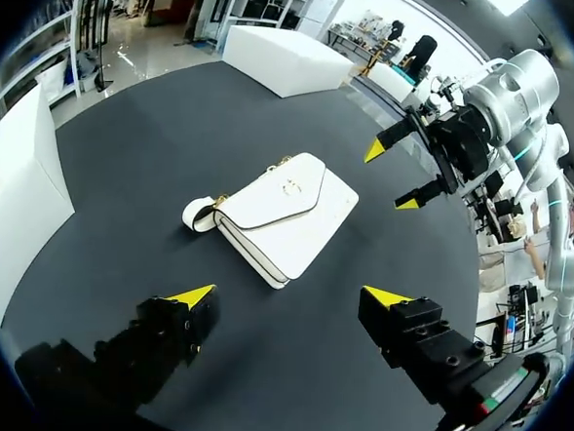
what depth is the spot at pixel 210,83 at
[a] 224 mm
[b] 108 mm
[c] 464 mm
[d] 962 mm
c
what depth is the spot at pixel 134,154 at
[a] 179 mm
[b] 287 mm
b
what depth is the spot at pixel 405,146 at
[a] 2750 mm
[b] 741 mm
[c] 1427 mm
b
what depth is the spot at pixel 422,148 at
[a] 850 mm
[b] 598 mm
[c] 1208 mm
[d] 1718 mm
a
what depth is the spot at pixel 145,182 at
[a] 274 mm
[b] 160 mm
a
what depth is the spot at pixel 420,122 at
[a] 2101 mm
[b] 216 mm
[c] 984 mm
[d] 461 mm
b
